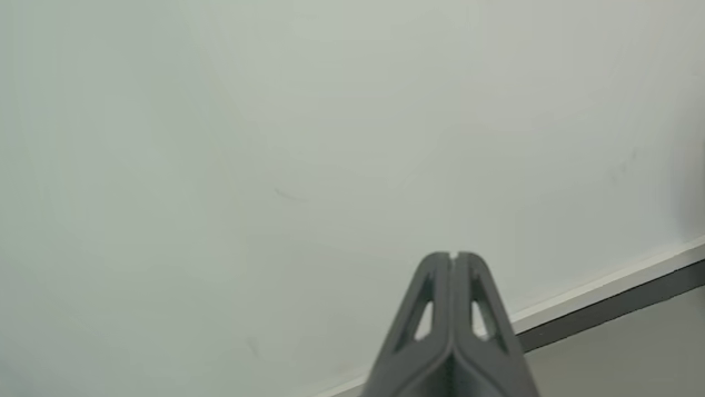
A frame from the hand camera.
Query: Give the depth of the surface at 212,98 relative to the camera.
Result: 62.4 centimeters
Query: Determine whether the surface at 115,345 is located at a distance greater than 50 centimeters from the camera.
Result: yes
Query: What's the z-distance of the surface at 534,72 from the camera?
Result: 54.0 centimeters
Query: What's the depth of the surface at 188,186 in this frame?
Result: 68.8 centimeters
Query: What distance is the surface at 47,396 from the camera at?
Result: 95.0 centimeters
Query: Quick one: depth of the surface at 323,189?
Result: 65.8 centimeters
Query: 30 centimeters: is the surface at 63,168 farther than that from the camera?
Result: yes
